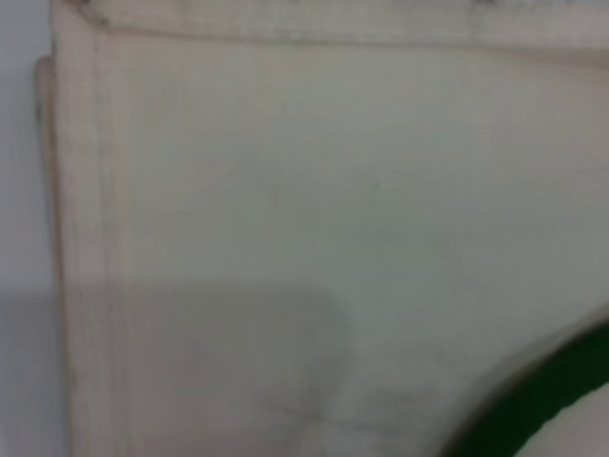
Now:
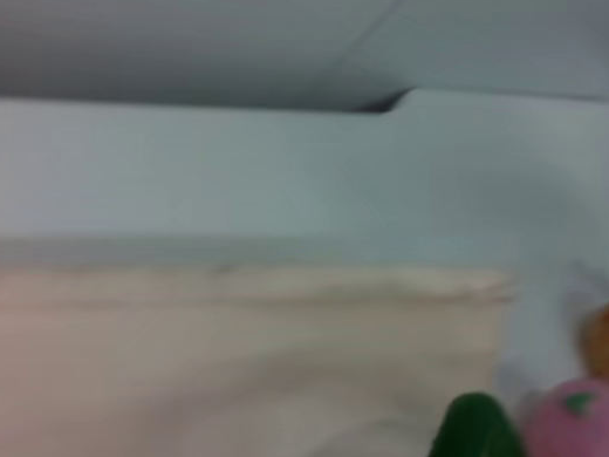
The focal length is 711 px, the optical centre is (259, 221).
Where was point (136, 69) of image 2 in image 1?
out of view
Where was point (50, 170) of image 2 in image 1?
out of view
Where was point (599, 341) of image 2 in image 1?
out of view
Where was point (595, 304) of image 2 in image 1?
out of view
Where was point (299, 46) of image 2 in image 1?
out of view
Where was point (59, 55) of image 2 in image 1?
out of view
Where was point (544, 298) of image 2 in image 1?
out of view
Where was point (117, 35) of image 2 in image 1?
out of view
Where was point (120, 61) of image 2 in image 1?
out of view
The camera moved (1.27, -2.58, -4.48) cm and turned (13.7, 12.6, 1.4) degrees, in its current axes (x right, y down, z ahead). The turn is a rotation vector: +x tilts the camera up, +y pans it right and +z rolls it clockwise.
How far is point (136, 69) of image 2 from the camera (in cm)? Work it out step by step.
Same point in image 1: out of view, so can't triangulate
Estimated depth ≈ 36.1 cm
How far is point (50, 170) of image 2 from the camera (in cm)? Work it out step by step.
Same point in image 1: out of view, so can't triangulate
Estimated depth ≈ 29.7 cm
